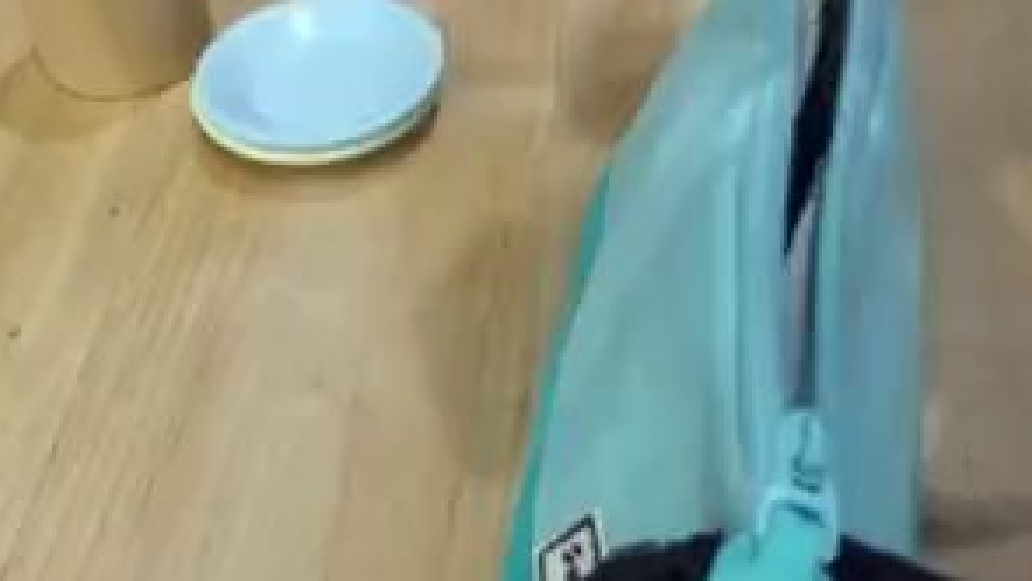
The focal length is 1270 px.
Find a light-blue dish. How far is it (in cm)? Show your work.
Pixel: (323, 68)
Edges: (197, 71), (439, 71)
Size in pixels = 439 - 197 = 242 px
True size ≈ 7.7 cm
Depth = focal length · true size / size in pixels = 1270 · 7.7 / 242 = 40.4 cm
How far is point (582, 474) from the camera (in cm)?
21.3
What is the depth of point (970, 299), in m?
0.340
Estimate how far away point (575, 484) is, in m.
0.215
